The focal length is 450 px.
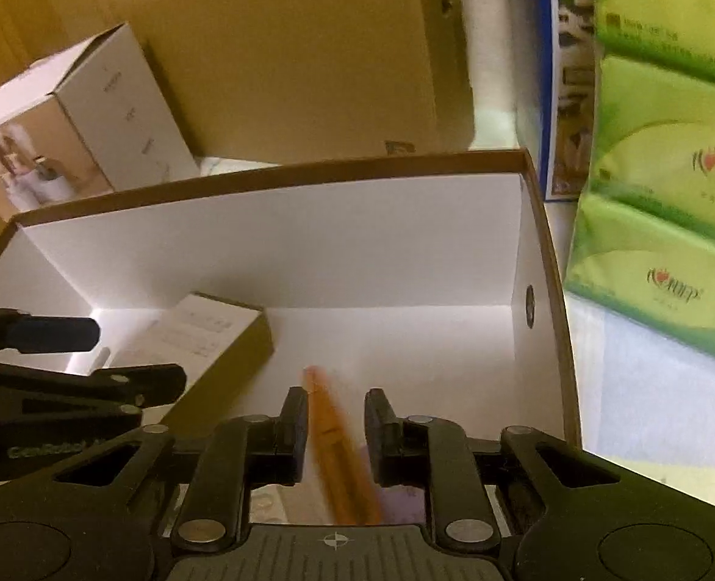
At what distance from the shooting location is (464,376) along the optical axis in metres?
0.252

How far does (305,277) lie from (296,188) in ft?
0.227

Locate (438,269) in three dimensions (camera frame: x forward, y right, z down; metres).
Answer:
(0.254, 0.045, -0.012)

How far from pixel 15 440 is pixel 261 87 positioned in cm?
31.9

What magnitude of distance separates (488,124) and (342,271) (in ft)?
0.748

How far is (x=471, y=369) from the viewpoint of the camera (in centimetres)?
25.4

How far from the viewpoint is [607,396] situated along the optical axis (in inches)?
8.83

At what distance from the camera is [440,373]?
0.840ft

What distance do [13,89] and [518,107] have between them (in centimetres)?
42.3

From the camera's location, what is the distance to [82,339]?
214 millimetres

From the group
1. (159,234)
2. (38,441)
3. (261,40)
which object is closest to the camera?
(38,441)

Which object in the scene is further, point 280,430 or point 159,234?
point 159,234

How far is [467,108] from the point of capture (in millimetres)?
351

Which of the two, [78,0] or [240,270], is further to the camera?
[78,0]

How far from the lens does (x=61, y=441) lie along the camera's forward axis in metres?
0.108

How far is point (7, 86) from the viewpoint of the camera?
26.8cm

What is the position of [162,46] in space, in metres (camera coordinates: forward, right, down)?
(0.333, -0.168, -0.215)
